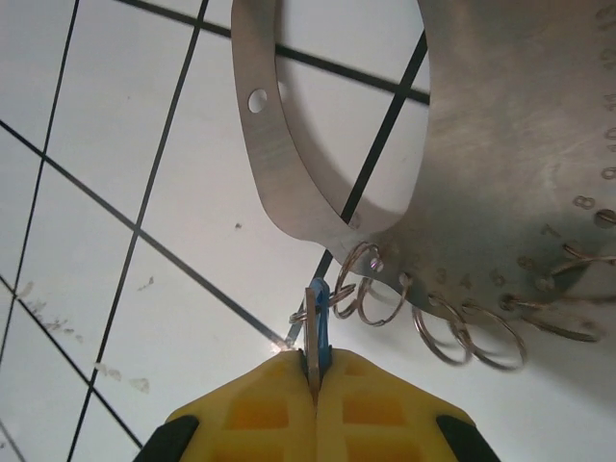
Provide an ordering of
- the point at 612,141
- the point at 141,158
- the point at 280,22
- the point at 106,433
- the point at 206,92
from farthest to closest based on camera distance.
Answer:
the point at 106,433 > the point at 141,158 > the point at 206,92 > the point at 280,22 > the point at 612,141

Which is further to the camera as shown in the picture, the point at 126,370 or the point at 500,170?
the point at 126,370

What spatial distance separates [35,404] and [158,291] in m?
0.152

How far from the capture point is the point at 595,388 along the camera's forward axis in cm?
9.8

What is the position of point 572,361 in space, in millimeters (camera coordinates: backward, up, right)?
(-100, -34, 70)

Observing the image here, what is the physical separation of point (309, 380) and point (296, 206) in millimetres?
76

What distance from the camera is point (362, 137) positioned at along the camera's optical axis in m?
0.128

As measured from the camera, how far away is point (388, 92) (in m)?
0.123

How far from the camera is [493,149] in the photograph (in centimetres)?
10.4

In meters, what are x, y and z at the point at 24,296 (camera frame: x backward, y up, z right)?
(-0.251, -0.041, -0.189)

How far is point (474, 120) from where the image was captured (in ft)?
0.350

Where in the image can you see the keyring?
(376, 264)

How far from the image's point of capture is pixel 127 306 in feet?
0.641

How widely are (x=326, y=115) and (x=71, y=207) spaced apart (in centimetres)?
16.9

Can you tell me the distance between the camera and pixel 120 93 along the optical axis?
0.193m

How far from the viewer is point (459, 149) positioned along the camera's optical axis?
0.109 meters

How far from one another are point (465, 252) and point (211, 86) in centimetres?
12.2

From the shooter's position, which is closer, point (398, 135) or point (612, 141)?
point (612, 141)
